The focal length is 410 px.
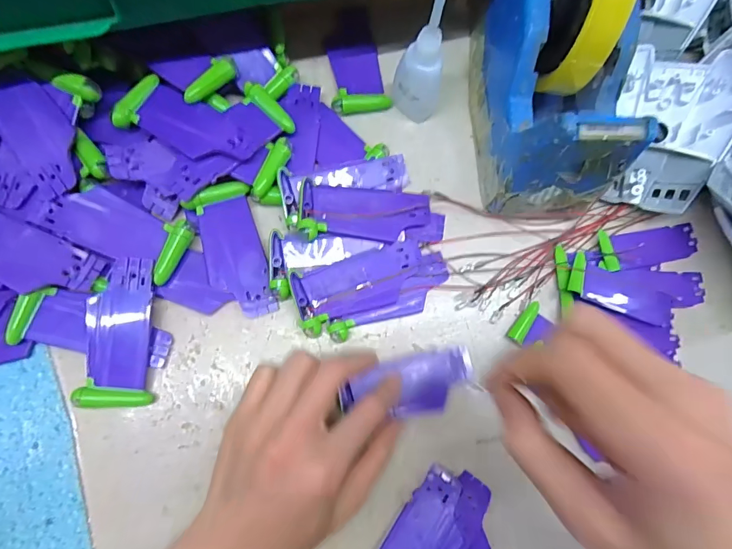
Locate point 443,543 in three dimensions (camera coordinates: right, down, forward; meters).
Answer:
(0.046, 0.160, 0.236)

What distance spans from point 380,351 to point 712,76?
11.72 inches

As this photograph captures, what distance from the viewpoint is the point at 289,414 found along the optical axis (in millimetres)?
211

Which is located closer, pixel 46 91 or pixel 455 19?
pixel 46 91

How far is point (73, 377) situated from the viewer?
24.9cm

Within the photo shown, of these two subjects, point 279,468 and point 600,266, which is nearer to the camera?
point 279,468

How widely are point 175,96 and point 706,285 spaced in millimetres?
393

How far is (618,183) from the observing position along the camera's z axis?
12.00 inches

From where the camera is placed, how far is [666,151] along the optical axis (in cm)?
29.5

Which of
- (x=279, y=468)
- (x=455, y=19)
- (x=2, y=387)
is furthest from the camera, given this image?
(x=455, y=19)

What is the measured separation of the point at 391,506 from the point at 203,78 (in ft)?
0.99

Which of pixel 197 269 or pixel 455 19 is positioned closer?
pixel 197 269

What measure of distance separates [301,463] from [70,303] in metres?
0.18

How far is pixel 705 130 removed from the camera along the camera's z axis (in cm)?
28.8

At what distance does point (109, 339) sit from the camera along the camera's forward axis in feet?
0.82

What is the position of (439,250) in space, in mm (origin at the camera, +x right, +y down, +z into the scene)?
(52, -17, 290)

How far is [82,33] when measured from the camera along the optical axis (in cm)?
23.1

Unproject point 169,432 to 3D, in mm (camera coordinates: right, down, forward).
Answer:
(-121, 98, 250)

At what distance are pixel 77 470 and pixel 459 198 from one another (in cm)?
30.1

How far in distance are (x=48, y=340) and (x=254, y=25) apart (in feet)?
0.82

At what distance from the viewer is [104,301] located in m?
0.25

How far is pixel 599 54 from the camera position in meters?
0.23

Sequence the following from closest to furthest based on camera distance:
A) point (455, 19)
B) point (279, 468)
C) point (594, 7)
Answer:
point (279, 468) → point (594, 7) → point (455, 19)
